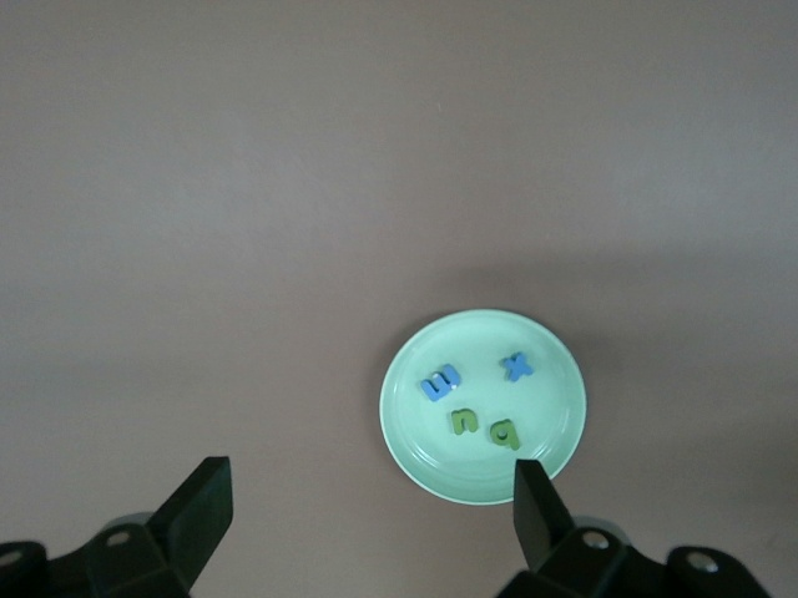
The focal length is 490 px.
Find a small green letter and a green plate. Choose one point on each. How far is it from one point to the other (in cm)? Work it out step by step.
Small green letter: pixel (503, 430), depth ≈ 49.5 cm
Green plate: pixel (466, 467), depth ≈ 50.4 cm
Gap across the image ≈ 5.5 cm
Depth gap = 50.4 − 49.5 = 0.9 cm
Total distance = √(gap across the image² + depth gap²) = √(5.5² + 0.9²) = 5.6 cm
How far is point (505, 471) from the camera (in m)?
0.50
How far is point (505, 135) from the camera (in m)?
0.46
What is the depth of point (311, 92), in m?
0.45
